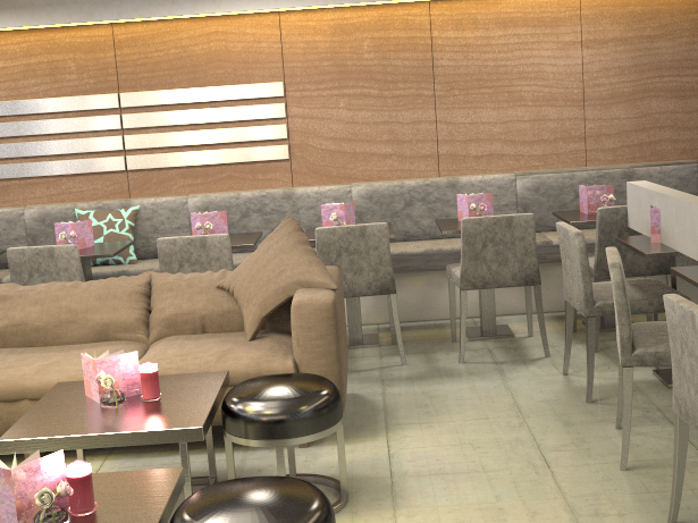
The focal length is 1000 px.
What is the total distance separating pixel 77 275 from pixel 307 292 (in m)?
1.59

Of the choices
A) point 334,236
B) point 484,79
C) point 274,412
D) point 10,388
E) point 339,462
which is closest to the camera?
point 274,412

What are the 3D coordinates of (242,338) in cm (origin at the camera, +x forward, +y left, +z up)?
(437, 46, -33)

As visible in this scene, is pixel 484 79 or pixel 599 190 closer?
pixel 599 190

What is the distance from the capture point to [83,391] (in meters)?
3.70

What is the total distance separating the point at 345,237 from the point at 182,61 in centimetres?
206

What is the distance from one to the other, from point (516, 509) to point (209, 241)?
92.9 inches

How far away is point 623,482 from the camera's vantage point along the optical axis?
140 inches

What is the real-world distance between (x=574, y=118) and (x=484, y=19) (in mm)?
871

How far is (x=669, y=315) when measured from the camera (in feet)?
9.86

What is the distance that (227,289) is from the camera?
176 inches

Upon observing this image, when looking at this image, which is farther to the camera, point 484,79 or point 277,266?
point 484,79

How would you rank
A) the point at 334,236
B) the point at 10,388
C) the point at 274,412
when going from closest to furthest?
the point at 274,412
the point at 10,388
the point at 334,236

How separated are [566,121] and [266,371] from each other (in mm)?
3305

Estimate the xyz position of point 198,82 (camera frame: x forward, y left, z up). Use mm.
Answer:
(6481, 977, 1161)

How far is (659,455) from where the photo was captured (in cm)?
378

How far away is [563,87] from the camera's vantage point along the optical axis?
6.46 metres

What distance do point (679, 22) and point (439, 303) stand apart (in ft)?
7.82

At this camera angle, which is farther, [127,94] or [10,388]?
[127,94]

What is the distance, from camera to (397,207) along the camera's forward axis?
6.42 metres

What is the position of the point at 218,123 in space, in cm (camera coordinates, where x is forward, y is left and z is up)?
(652, 85, 90)

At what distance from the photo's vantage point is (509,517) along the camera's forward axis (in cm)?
333

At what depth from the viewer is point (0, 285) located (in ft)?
15.2
